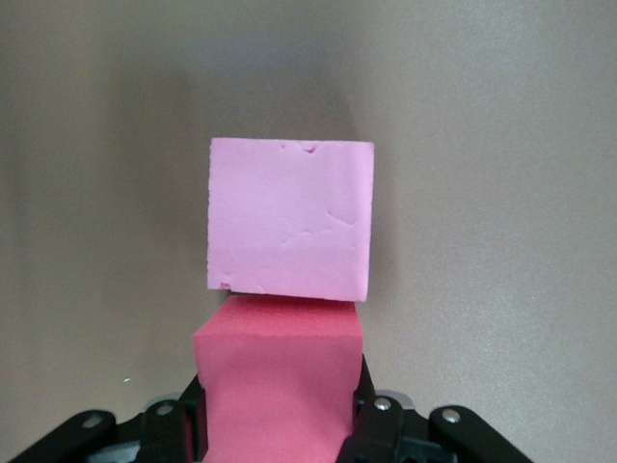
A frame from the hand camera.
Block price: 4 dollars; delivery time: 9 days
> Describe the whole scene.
A black gripper at the bottom of the view holds a deep pink block between its jaws. A lighter pink block sits just beyond it, against a plain greyish-beige surface. Little else is in view apart from some soft shadows.
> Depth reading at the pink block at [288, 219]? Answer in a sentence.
Its depth is about 142 millimetres.
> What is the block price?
The block price is 4 dollars.
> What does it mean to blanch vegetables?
Boil briefly, then cool in ice water
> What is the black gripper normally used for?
It is used for grasping and holding objects so they can be moved.
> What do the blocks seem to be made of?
Soft foam, it seems
